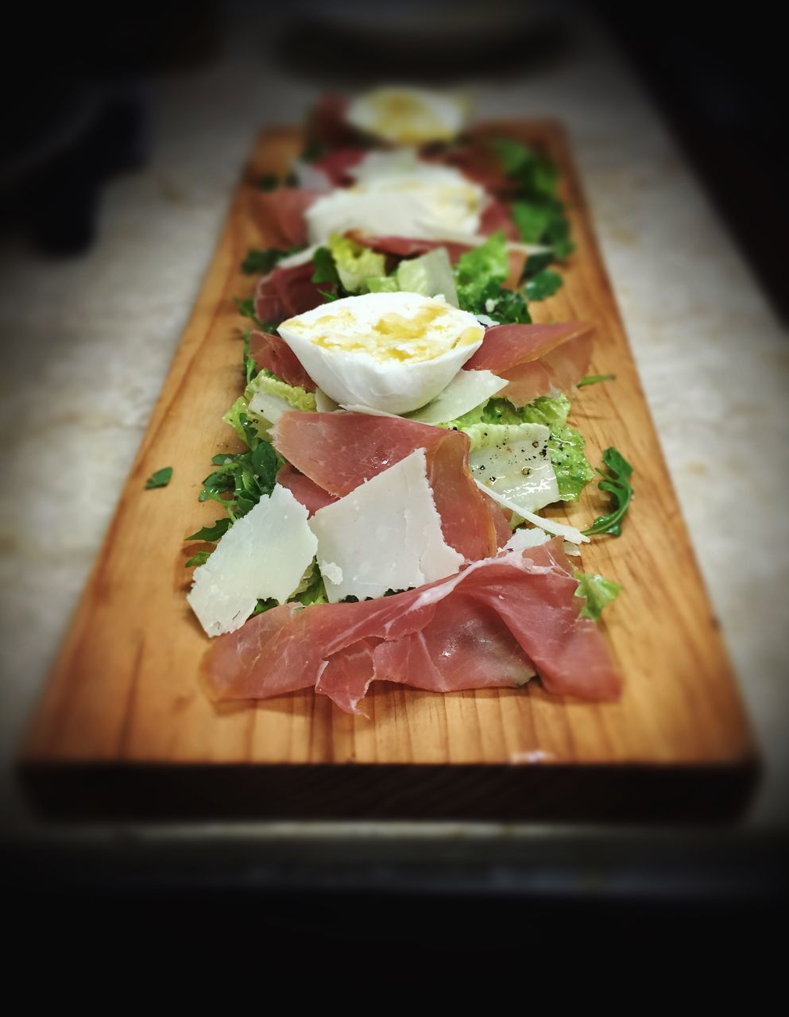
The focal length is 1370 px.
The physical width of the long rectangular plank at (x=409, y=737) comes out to 19.7 cm.
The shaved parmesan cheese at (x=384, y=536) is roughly 4.2 cm across.
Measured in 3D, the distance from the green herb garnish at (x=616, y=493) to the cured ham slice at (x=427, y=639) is 9.1 cm.
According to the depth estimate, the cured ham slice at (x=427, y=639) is 40.5 cm from the camera.
